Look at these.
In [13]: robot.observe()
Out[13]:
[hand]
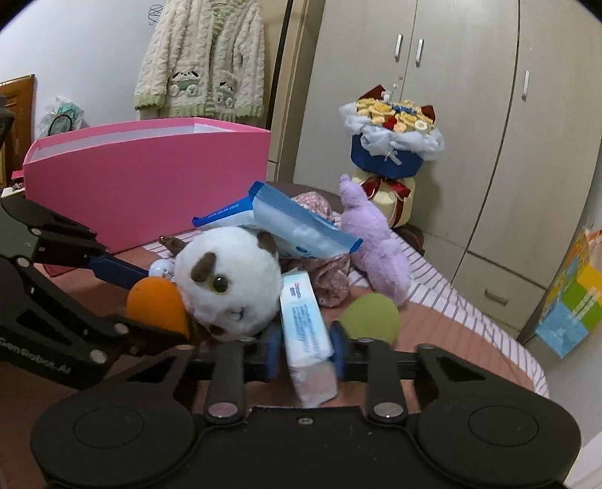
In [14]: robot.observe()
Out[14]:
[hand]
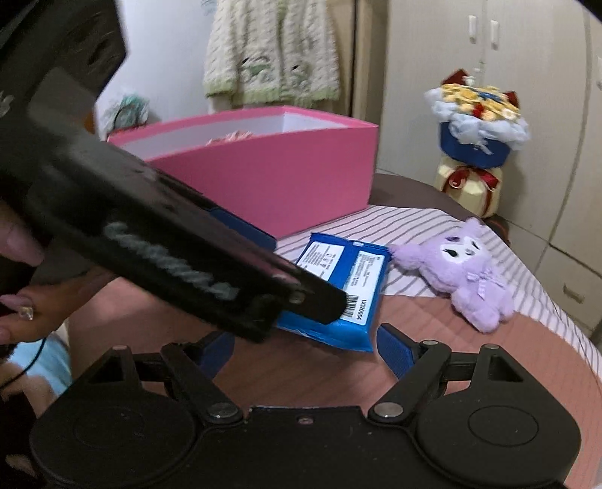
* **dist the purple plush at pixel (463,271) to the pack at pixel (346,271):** 97 mm
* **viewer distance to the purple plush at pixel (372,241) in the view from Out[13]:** 235 mm
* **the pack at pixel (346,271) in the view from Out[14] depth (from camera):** 220 mm
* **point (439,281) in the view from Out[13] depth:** 374 mm
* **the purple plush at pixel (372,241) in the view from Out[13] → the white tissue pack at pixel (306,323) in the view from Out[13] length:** 130 mm
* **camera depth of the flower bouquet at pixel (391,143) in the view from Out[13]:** 586 mm
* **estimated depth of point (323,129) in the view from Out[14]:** 245 mm
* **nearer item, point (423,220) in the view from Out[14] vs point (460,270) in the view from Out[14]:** Point (460,270) in the view from Out[14]
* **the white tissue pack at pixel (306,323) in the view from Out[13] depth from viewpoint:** 129 mm
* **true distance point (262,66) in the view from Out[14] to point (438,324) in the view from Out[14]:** 1041 mm
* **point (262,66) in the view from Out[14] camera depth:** 831 mm
